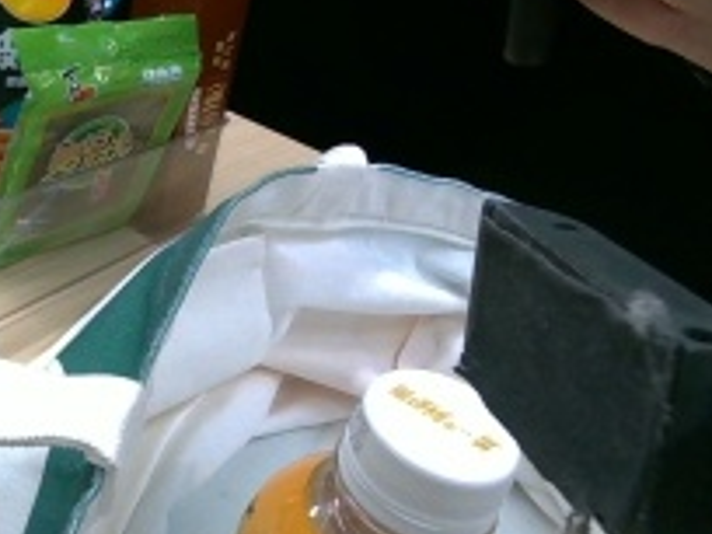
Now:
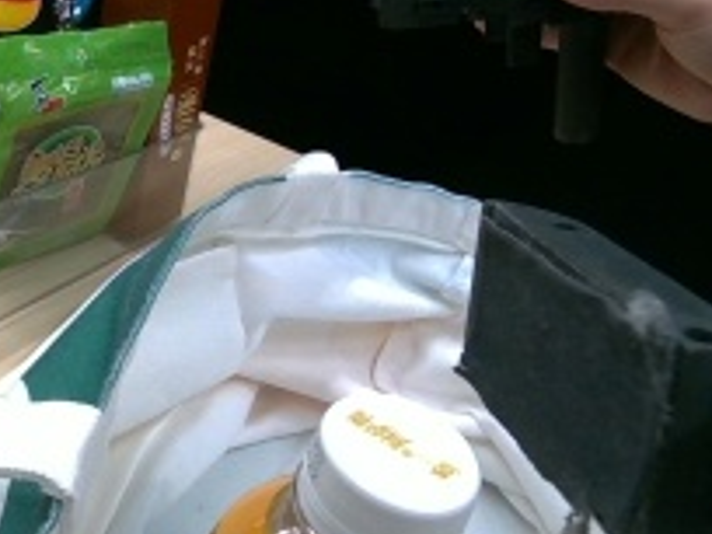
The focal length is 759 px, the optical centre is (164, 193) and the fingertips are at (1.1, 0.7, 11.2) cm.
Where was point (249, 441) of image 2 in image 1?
[273, 430]
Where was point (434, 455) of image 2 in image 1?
[475, 428]
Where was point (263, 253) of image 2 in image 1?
[291, 243]
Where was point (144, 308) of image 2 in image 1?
[182, 289]
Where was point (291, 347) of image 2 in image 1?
[315, 338]
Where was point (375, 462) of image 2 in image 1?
[418, 433]
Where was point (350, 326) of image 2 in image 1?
[375, 319]
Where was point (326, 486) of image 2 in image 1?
[369, 456]
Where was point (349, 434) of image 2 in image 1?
[392, 406]
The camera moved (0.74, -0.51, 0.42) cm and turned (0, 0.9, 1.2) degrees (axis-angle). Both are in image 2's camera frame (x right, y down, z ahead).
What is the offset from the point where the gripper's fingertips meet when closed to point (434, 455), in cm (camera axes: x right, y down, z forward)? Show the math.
Same point in image 1: (475, 428)
Lens distortion: small
Corrected for the turn = (475, 428) rotated by (0, -0.9, -1.2) degrees = (466, 420)
Disparity in y = 420 - 455 = -35 px
Pixels from centre = 420 - 193 = 227 px
Depth = (focal length × move down - pixels from centre × move ahead) / disparity = (759 × (-0.51) - 227 × 0.42) / (-35) = (-387.09 - 95.34) / (-35) = -482.43 / (-35) = 13.8 cm
Right of the camera = (x - centre x) × depth / focal length = (434 - 164) × 13.8 / 759 = 4.9 cm
Down from the camera = (y - centre y) × depth / focal length = (455 - 193) × 13.8 / 759 = 4.8 cm
Offset = (right, down, depth) - fingertips = (4.9, 4.8, 13.8) - (1.1, 0.7, 11.2) = (3.8, 4.1, 2.6) cm
Would the fingertips close on that exact spot? no
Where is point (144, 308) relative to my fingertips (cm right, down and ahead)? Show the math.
Same point in image 1: (182, 289)
Lens distortion: small
Corrected for the turn = (182, 289) rotated by (0, -0.9, -1.2) degrees = (172, 289)
Disparity in x = 172 - 144 = 28 px
Pixels from centre = 172 - 164 = 8 px
Depth = (focal length × move right - pixels from centre × move ahead) / disparity = (759 × 0.74 - 8 × 0.42) / 28 = (561.66 - 3.36) / 28 = 558.3 / 28 = 19.9 cm
Right of the camera = (x - centre x) × depth / focal length = (144 - 164) × 19.9 / 759 = -0.5 cm
Down from the camera = (y - centre y) × depth / focal length = (308 - 193) × 19.9 / 759 = 3.0 cm
Offset = (right, down, depth) - fingertips = (-0.5, 3.0, 19.9) - (1.1, 0.7, 11.2) = (-1.6, 2.3, 8.7) cm
Would the fingertips close on that exact spot? no
